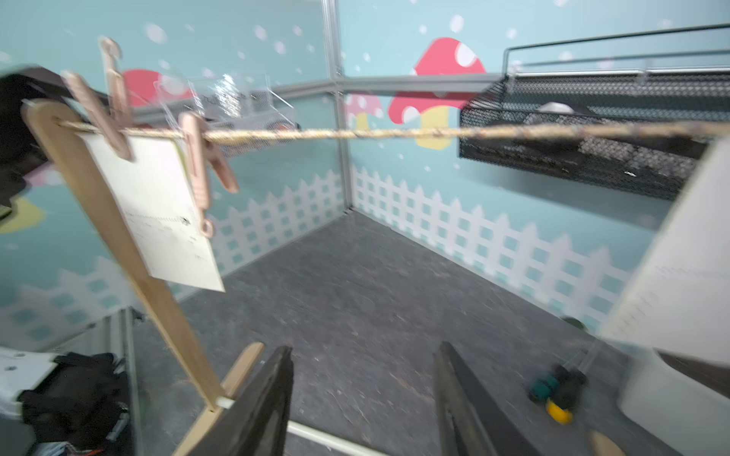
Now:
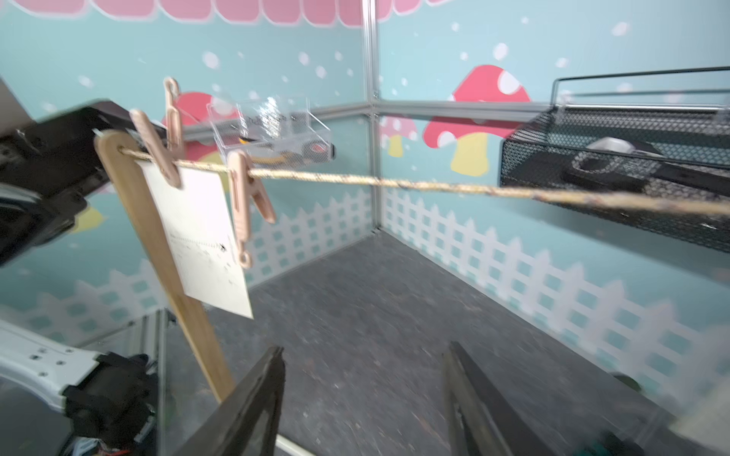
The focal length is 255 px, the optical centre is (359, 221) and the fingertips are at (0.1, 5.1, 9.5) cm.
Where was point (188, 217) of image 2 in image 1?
[144, 192]
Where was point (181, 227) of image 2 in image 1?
[138, 204]
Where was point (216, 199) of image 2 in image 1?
[172, 169]
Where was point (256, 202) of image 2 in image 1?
[215, 169]
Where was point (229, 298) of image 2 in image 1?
[198, 273]
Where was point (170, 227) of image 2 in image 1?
[126, 205]
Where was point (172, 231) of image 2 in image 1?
[128, 209]
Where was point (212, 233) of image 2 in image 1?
[172, 206]
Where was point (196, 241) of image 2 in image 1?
[156, 217]
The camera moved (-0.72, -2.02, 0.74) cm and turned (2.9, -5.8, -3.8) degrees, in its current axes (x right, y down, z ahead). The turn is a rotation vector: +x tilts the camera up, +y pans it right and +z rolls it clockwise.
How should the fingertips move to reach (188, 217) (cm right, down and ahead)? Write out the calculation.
Match in image 1: (144, 192)
Lens distortion: small, but non-square pixels can throw off triangulation
Depth by eye ≈ 24.6 cm
Right of the camera = (x - centre x) · depth / focal length = (188 - 359) · 24.6 / 255 = -16.5 cm
Down from the camera = (y - centre y) · depth / focal length = (217 - 221) · 24.6 / 255 = -0.4 cm
Offset = (right, down, depth) - fingertips = (-16.5, -0.4, 24.6) - (0.1, 5.1, 9.5) = (-16.6, -5.5, 15.1) cm
Would the fingertips close on that exact spot? no
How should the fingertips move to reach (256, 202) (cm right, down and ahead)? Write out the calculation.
Match in image 1: (215, 169)
Lens distortion: small, but non-square pixels can throw off triangulation
Depth by eye ≈ 21.0 cm
Right of the camera ≈ -8.5 cm
Down from the camera ≈ -1.4 cm
Offset = (right, down, depth) - fingertips = (-8.5, -1.4, 21.0) - (0.1, 5.1, 9.5) = (-8.6, -6.5, 11.5) cm
Would the fingertips close on that exact spot? no
